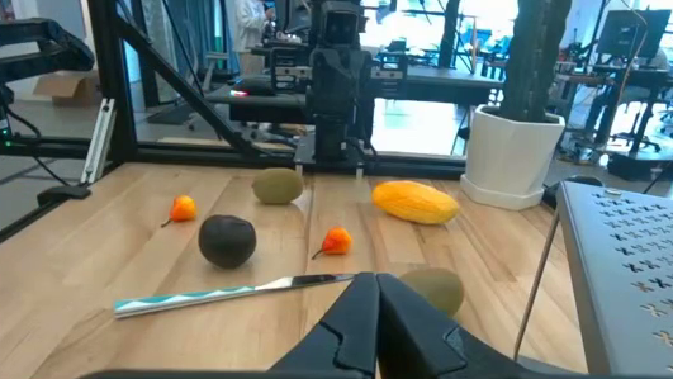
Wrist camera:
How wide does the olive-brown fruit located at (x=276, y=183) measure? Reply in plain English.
About 4.9 centimeters across.
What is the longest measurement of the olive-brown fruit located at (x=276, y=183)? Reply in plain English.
That's around 7.0 centimeters.
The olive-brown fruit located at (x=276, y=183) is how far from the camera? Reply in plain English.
Looks like 58.3 centimeters.
